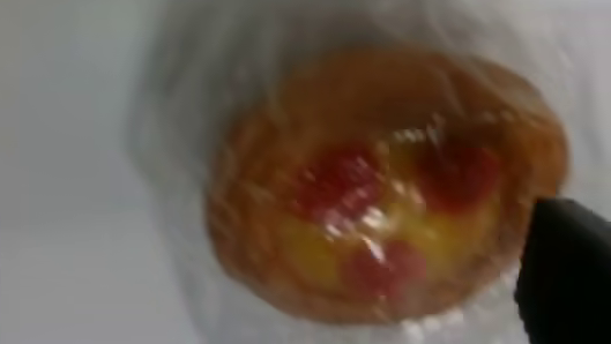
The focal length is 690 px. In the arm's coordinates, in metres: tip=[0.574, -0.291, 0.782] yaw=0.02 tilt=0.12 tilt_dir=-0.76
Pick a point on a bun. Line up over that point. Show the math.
Bun: pixel (387, 184)
Spot straight below the gripper: (255, 202)
Error right in the picture ≈ 0.025 m
Error up in the picture ≈ 0.004 m
Picture right, in the arm's axes = (cos(yaw), sin(yaw)) = (cos(0.02), sin(0.02)) = (1.000, 0.020)
Picture up, in the arm's axes = (-sin(yaw), cos(yaw)) = (-0.020, 1.000)
Move = error right × picture right + error up × picture up = 0.025 × (1.000, 0.020) + 0.004 × (-0.020, 1.000) = (0.025, 0.005) m
Target = tip + move = (0.574, -0.291) + (0.025, 0.005) = (0.599, -0.286) m
Length of the move = √(0.025² + 0.005²) = 0.025 m
Lined up already (within 0.02 m)? 0.025 ≥ 0.02, so no
